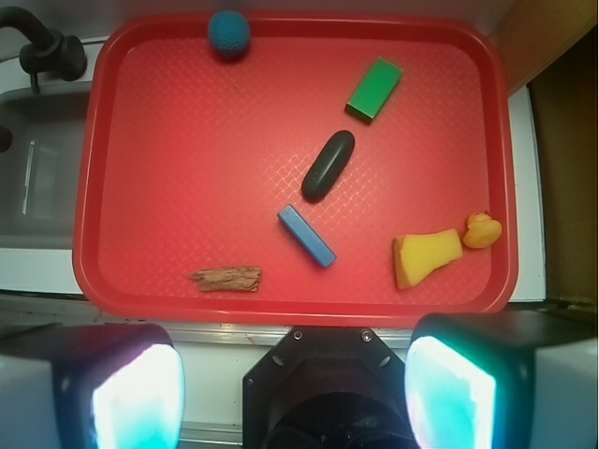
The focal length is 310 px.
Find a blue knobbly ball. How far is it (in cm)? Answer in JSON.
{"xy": [229, 35], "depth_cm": 29.4}
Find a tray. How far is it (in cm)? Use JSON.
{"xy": [188, 140], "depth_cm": 31.1}
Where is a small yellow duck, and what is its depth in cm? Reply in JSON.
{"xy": [483, 232], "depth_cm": 27.6}
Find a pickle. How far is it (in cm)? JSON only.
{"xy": [328, 166], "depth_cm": 28.2}
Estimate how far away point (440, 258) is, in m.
0.277
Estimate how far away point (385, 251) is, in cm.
29.6
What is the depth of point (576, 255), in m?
0.266
